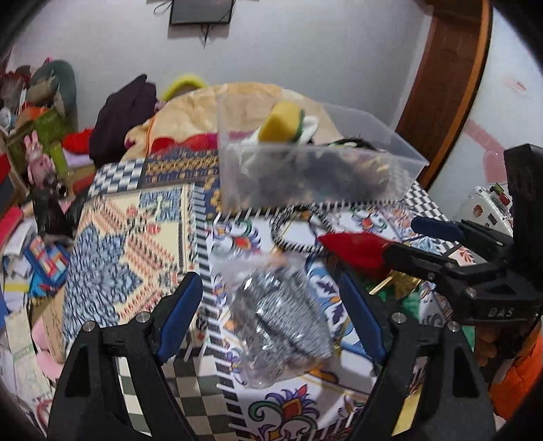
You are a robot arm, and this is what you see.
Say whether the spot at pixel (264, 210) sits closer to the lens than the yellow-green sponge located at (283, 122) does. No
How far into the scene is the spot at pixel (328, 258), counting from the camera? Around 18.3 cm
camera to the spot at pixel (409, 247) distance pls Around 11.4 cm
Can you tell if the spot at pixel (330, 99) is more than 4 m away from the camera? No
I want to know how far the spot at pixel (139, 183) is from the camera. Around 21.7 cm
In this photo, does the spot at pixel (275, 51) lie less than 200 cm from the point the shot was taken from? Yes
